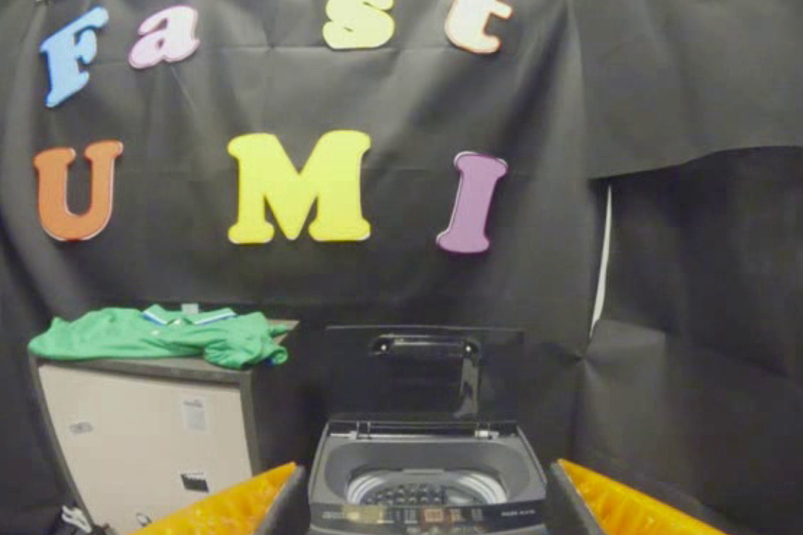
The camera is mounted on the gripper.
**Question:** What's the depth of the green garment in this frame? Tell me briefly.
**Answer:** The green garment sits 59.1cm from the camera.

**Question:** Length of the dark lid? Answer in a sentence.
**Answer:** The object referred to as the dark lid is roughly 34.4cm long.

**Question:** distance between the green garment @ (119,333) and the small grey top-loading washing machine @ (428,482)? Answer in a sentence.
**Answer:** The distance separating the green garment @ (119,333) and the small grey top-loading washing machine @ (428,482) is roughly 61.8cm.

